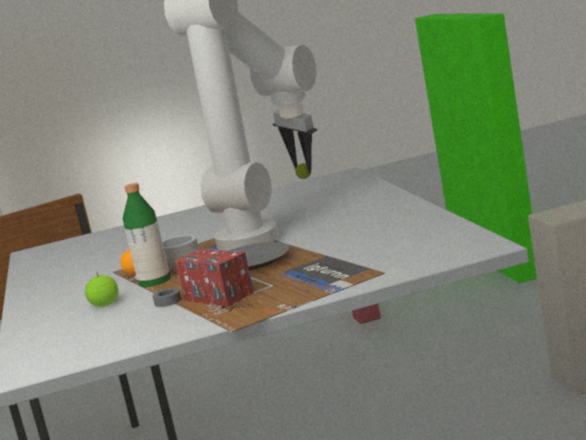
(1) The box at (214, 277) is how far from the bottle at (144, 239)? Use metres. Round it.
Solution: 0.3 m
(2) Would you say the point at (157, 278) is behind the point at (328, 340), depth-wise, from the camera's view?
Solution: no
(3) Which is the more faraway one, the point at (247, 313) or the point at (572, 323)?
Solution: the point at (572, 323)
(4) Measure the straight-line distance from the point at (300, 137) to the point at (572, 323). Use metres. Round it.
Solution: 1.2 m
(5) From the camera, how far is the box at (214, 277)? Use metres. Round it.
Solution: 1.9 m
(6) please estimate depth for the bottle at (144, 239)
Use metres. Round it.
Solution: 2.1 m
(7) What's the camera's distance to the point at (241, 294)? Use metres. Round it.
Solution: 1.9 m
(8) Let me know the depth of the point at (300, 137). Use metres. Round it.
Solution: 2.4 m
